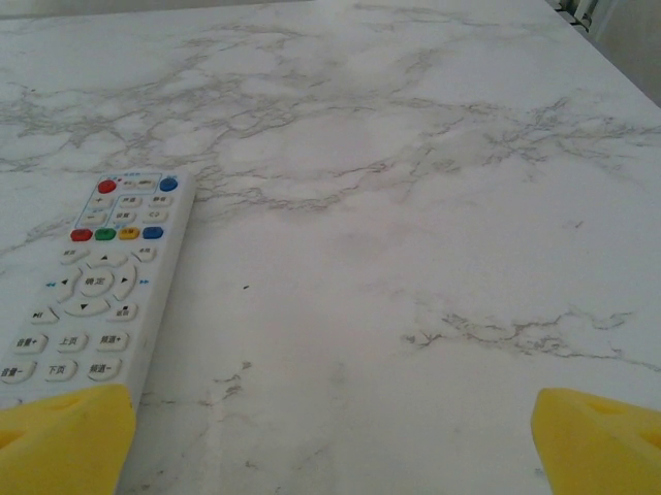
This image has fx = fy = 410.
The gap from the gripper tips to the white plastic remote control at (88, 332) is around 102 millimetres.
